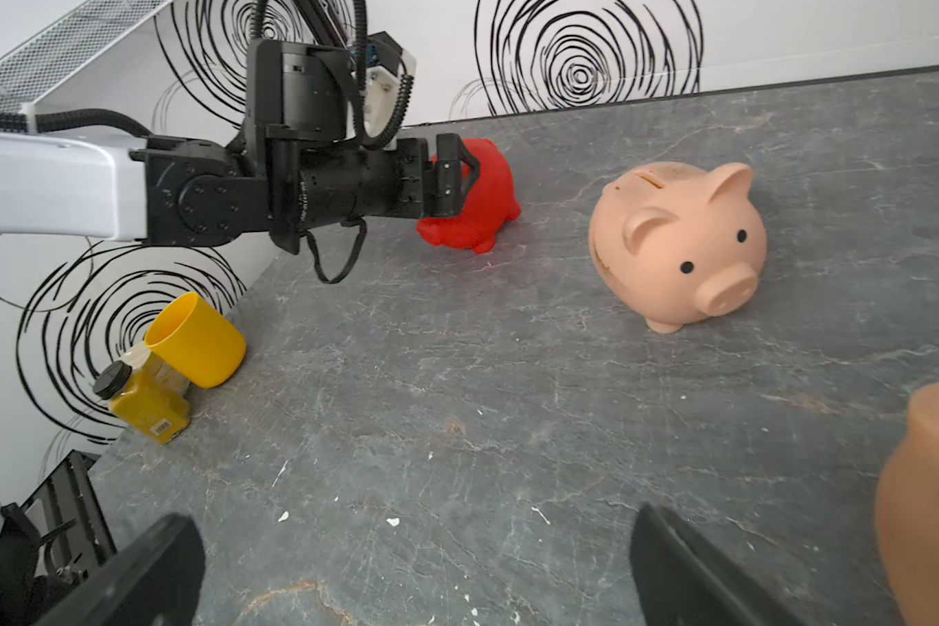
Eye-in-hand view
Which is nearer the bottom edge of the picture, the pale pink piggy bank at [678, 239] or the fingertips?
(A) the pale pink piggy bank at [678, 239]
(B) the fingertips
B
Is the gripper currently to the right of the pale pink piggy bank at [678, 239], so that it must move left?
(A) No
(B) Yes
A
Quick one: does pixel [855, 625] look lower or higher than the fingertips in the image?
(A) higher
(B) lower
B
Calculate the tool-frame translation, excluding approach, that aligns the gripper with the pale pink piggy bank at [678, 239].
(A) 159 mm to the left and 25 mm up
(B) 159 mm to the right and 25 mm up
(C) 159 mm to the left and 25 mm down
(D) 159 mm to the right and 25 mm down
D
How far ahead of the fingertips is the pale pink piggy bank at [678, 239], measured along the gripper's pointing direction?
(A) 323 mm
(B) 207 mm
B
